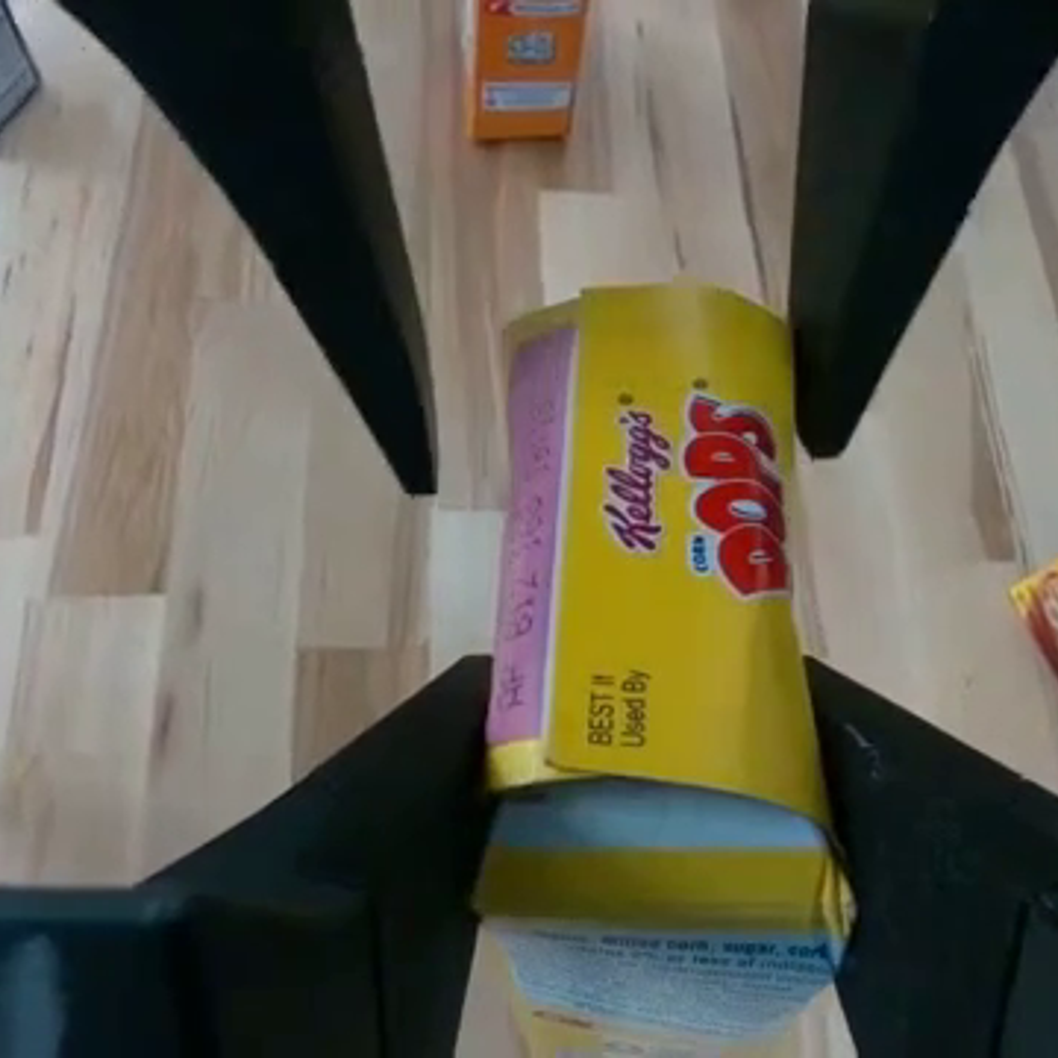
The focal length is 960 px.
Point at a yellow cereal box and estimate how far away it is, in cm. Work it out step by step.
Pixel: (648, 559)
Endpoints: (495, 670), (803, 670)
Size in pixels = 803 - 495 = 308 px
Physical size ≈ 2.8 cm
Distance = focal length * physical size / size in pixels = 960 * 2.8 / 308 = 8.7 cm
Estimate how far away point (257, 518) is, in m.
0.33
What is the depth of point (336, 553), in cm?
33.3
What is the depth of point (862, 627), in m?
0.35
